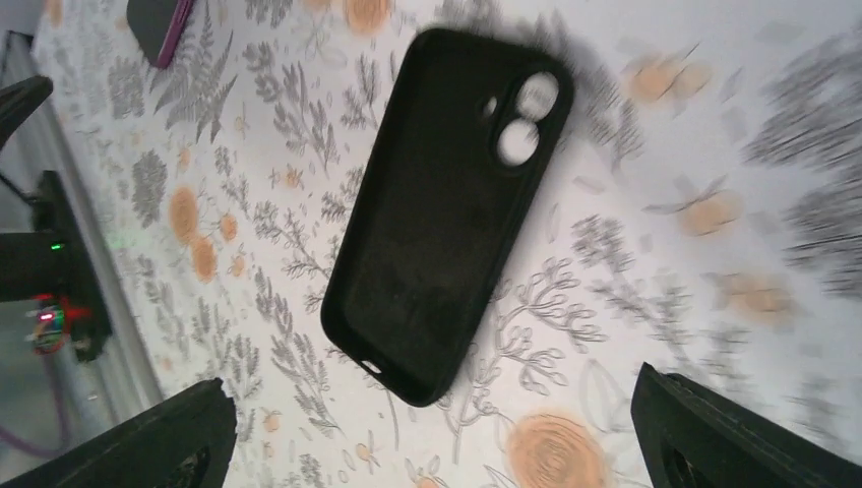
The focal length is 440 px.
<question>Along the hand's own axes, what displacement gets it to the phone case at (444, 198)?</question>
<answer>right: 0 mm; up: 10 mm; forward: 108 mm</answer>
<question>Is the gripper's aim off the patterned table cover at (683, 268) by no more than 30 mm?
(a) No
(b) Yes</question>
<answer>a</answer>
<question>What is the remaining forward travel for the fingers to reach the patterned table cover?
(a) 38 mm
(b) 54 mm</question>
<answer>b</answer>
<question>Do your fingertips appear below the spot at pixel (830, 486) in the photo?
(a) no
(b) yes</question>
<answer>a</answer>
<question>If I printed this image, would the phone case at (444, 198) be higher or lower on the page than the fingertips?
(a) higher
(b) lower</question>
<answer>a</answer>
